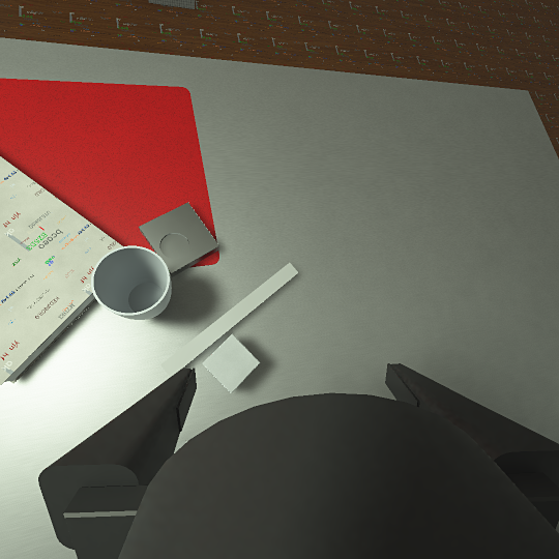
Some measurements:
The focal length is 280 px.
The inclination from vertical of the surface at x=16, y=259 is 90°.
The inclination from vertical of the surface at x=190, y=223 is 90°.
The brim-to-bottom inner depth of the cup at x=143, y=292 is 8 cm.
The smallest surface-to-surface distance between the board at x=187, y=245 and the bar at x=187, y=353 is 7 cm.
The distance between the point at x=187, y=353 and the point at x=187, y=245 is 12 cm.
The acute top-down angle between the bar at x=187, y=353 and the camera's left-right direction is 42°.
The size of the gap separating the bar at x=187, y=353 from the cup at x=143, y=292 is 4 cm.
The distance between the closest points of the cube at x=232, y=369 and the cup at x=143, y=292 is 6 cm.
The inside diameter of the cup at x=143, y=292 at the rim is 6 cm.
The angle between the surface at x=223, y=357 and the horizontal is 0°.
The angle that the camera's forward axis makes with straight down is 23°.
